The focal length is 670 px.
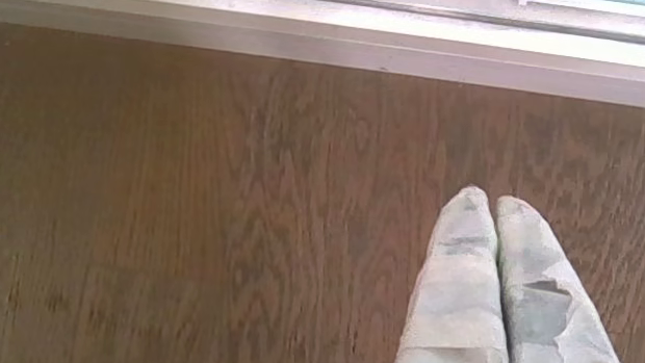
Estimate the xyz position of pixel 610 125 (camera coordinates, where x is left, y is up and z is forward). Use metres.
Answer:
(-0.272, 0.055, 0.608)

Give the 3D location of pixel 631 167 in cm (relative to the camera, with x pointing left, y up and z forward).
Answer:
(-29.0, 1.4, 59.7)

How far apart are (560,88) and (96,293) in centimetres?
46.7

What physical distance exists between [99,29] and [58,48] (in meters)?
0.044

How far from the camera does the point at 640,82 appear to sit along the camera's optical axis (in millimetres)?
574

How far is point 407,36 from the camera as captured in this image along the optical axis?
23.12 inches

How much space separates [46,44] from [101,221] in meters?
0.180

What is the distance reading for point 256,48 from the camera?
2.157 ft

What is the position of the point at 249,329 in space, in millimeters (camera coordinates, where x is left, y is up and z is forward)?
(65, -134, 613)

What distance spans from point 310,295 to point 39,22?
0.365 m

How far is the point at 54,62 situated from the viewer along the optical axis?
69.0 centimetres

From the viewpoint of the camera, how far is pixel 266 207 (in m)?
0.635

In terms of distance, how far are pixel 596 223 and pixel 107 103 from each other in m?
0.471

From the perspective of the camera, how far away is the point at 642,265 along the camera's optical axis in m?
0.579

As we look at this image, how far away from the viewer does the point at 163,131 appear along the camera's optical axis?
2.172 feet

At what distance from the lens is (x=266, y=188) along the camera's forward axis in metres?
0.638

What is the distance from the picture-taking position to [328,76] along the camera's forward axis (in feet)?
2.144

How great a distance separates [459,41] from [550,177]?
15.2cm
